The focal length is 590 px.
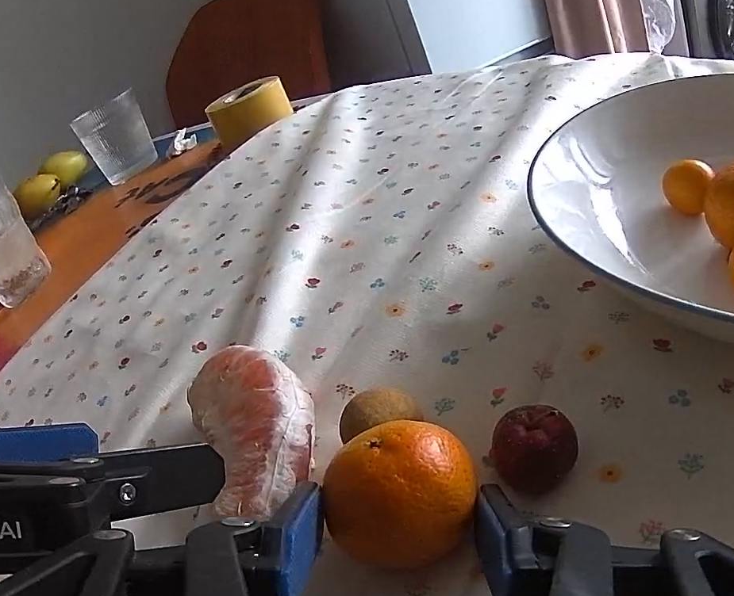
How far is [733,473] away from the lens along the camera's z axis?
0.138 m

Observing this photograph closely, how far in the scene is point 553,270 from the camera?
0.777 ft

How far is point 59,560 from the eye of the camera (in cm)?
7.6

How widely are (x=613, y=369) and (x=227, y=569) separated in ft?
0.495

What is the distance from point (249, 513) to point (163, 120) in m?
1.290

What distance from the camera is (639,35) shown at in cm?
111.2

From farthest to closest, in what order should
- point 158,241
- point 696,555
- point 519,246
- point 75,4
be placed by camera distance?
1. point 75,4
2. point 158,241
3. point 519,246
4. point 696,555

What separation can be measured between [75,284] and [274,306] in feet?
0.861

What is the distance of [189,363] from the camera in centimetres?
28.1

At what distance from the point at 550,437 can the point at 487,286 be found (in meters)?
0.100

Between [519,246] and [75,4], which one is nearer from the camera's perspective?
[519,246]

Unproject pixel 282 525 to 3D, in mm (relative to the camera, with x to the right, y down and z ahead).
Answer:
(-16, 41, 100)

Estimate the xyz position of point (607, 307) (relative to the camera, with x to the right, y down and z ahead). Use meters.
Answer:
(0.090, 0.003, 0.210)

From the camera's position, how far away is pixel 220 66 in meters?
1.170

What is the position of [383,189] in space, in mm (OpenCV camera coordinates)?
(10, -67, 361)

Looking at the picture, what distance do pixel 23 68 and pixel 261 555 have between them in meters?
1.329

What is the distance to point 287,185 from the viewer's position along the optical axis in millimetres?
429

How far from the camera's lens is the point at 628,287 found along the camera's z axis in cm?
16.1

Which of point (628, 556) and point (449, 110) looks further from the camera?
point (449, 110)

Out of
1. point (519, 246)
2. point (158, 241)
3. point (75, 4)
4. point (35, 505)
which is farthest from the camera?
point (75, 4)

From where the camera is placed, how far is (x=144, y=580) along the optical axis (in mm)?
81

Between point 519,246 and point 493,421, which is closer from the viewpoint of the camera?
point 493,421

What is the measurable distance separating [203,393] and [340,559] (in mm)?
95
